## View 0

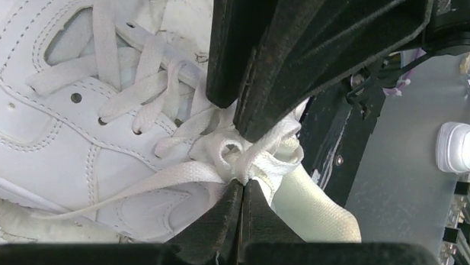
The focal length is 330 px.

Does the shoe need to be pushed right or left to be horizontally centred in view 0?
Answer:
Right.
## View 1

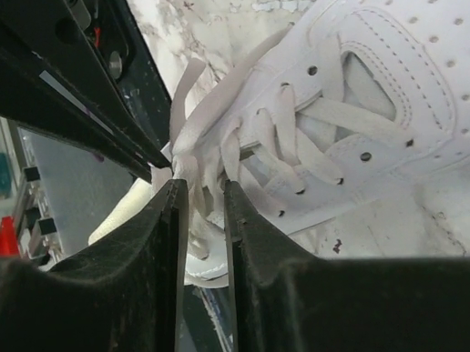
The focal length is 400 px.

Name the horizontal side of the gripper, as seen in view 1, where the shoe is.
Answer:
Right.
